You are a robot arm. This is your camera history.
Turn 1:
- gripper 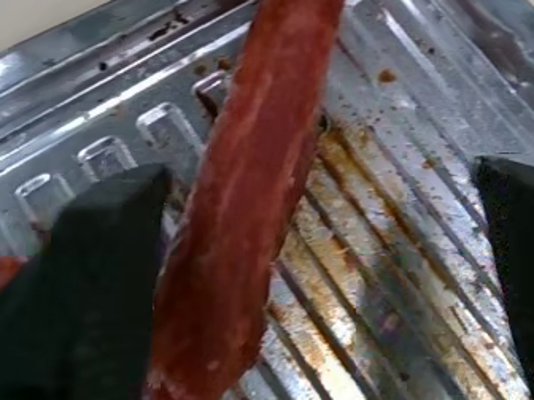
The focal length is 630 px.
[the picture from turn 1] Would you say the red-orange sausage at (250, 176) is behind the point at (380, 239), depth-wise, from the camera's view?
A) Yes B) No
B
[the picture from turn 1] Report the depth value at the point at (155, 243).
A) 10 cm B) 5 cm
A
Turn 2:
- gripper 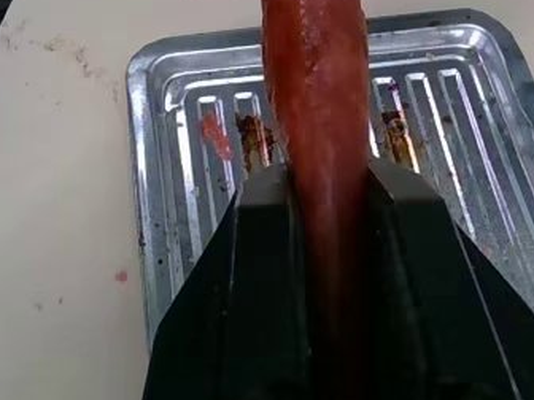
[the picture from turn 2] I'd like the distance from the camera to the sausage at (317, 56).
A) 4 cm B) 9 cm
B
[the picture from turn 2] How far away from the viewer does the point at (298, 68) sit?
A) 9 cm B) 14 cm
A
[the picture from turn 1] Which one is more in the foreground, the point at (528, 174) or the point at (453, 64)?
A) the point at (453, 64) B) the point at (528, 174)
B
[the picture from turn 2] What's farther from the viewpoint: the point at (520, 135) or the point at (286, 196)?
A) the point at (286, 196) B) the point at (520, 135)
B
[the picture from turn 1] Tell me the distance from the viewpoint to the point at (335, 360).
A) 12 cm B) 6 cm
A
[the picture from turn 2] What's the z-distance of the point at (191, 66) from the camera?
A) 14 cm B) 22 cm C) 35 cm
B
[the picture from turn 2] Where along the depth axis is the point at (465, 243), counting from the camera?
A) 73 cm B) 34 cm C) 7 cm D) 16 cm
C
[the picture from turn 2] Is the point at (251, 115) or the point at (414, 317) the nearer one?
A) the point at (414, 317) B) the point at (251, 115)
A
